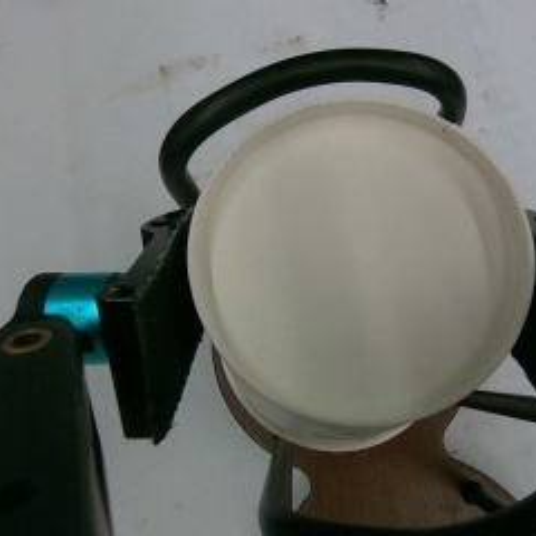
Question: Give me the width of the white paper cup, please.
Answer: 5.2 cm.

